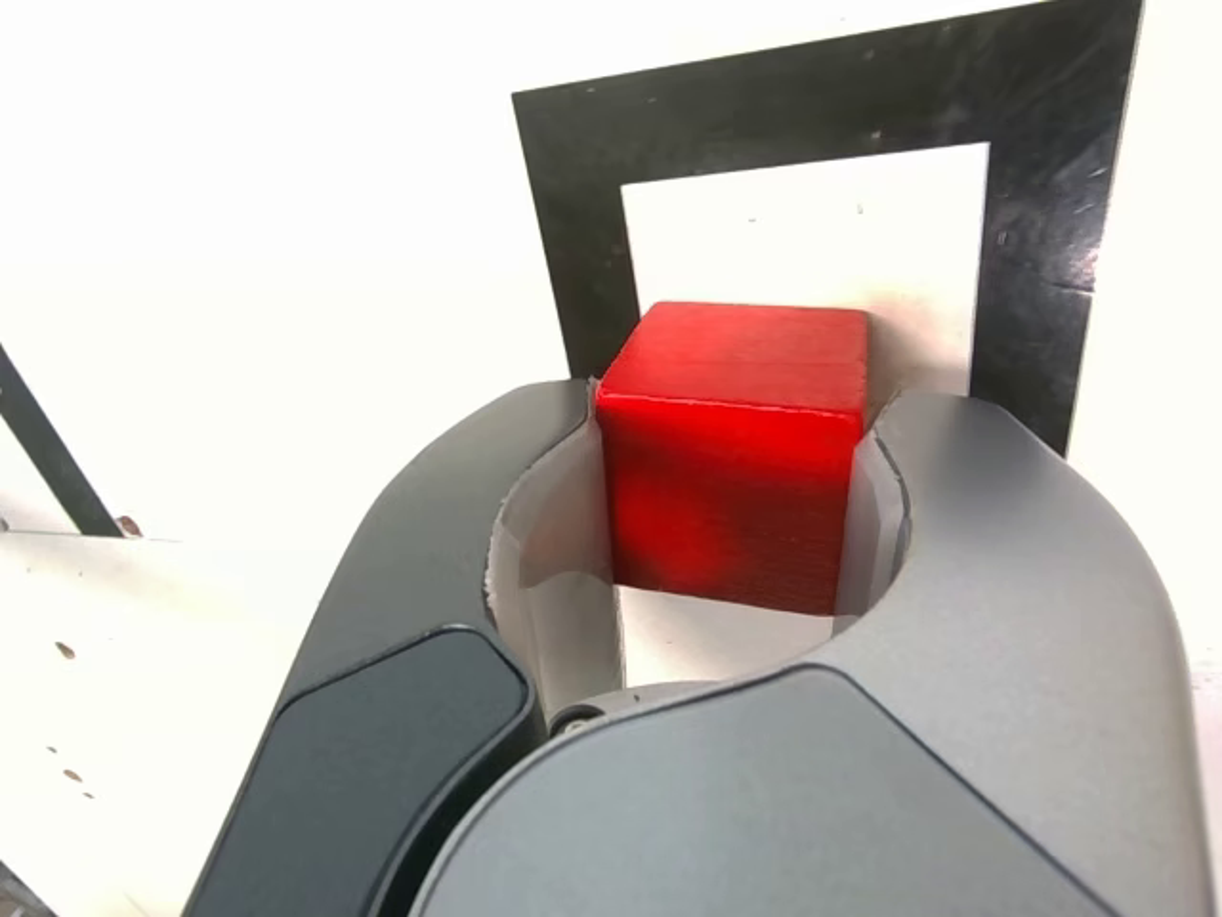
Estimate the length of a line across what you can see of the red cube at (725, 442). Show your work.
Physical span ≈ 5.3 cm
Opposite edges: (705, 597), (743, 305)
Apparent span = √((743 − 705)² + (597 − 305)²) = 294 px
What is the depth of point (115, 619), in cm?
27.4
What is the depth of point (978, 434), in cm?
9.4
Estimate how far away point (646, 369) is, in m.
0.12
